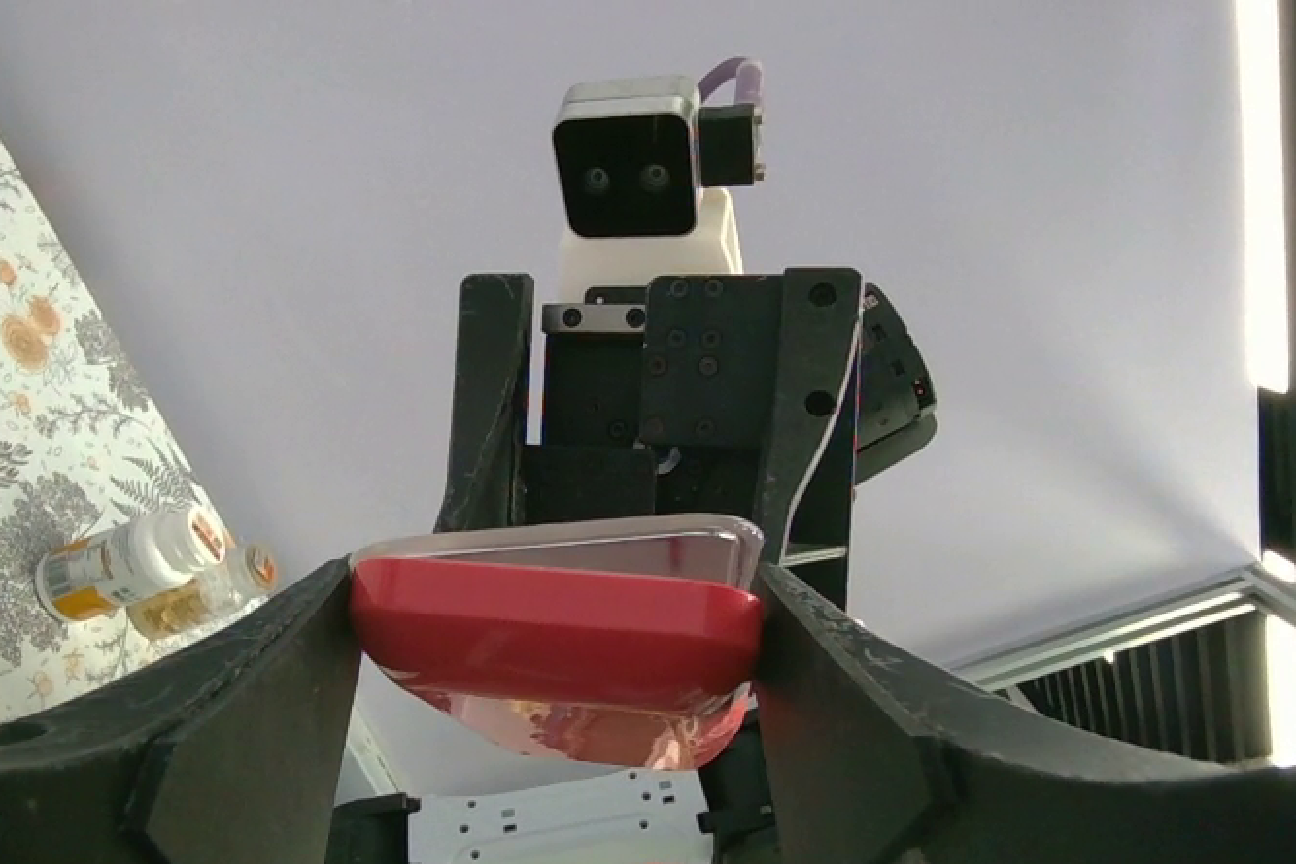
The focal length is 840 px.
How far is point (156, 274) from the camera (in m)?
0.721
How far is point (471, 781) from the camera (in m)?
0.934
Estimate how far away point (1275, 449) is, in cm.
228.1
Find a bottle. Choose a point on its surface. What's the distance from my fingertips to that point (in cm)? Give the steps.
Where the fingertips would meet: at (553, 580), depth ~ 14.9 cm
Bottle: at (135, 562), depth ~ 50.7 cm
Forward = object depth - fingertip depth = 50.7 - 14.9 = 35.8 cm
Right of the fingertips ~ -26.0 cm
Down from the fingertips ~ 3.5 cm
Straight-line distance = sqrt(forward**2 + right**2 + down**2) = sqrt(35.8**2 + (-26.0)**2 + 3.5**2) = 44.4 cm
